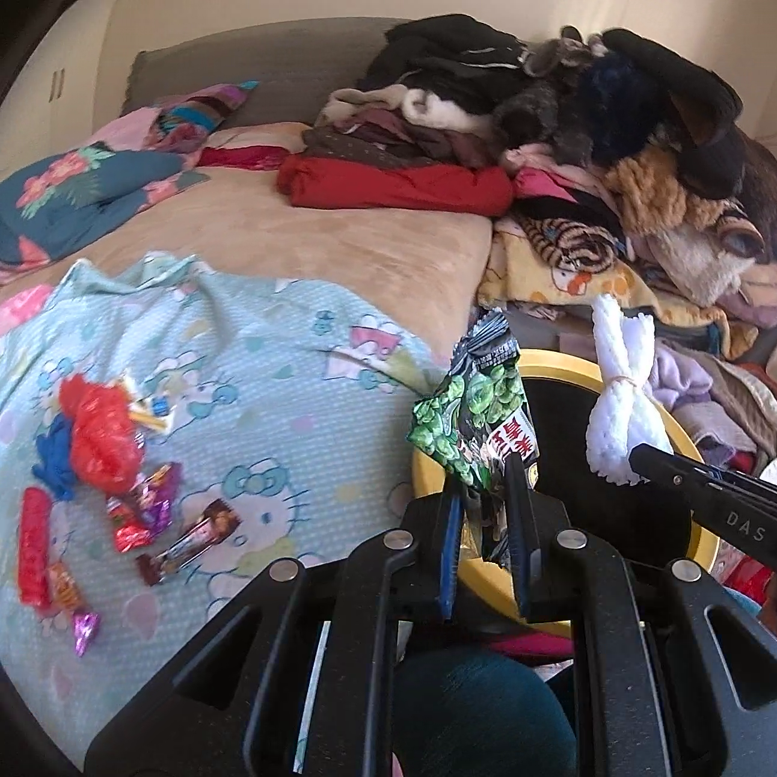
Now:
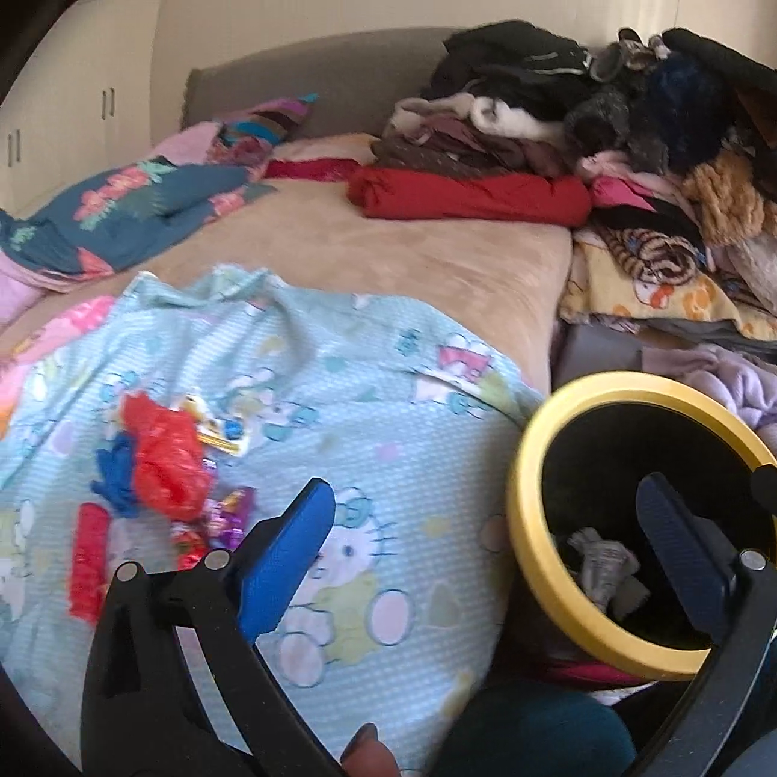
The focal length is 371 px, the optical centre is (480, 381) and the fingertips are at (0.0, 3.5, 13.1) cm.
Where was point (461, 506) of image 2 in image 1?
[370, 473]
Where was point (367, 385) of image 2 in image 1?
[284, 363]
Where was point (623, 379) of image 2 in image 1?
[533, 356]
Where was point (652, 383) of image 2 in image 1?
[559, 360]
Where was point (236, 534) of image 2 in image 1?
[164, 508]
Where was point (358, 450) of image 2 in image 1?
[275, 423]
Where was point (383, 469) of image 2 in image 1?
[297, 440]
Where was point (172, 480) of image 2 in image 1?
[106, 451]
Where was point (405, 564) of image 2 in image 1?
[319, 528]
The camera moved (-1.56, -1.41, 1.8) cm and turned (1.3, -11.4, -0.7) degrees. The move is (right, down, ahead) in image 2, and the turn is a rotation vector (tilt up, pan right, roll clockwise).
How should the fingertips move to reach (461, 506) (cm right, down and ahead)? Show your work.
Match in image 1: (370, 473)
Lens distortion: small
Corrected for the turn = (370, 473) rotated by (-1.3, 11.4, 0.7) degrees = (445, 477)
Parallax in y = 477 − 506 = -29 px
Pixels from centre = 477 − 381 = 96 px
Depth = (focal length × move down − pixels from centre × move ahead) / parallax = (371 × (-1.41) − 96 × 1.8) / (-29) = (-523.11 − 172.8) / (-29) = -695.91 / (-29) = 24.0 cm
Right of the camera ≈ -1.3 cm
Down from the camera ≈ 8.4 cm
Offset = (right, down, depth) − fingertips = (-1.3, 8.4, 24.0) − (0.0, 3.5, 13.1) = (-1.3, 4.9, 10.9) cm
Is that point where the fingertips would close? no
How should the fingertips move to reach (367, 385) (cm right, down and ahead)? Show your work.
Match in image 1: (284, 363)
Lens distortion: too large to triangulate
Depth by eye ≈ 30.5 cm
Right of the camera ≈ -9.6 cm
Down from the camera ≈ 0.3 cm
Offset = (right, down, depth) − fingertips = (-9.6, 0.3, 30.5) − (0.0, 3.5, 13.1) = (-9.6, -3.2, 17.4) cm
Is that point where the fingertips would close? no
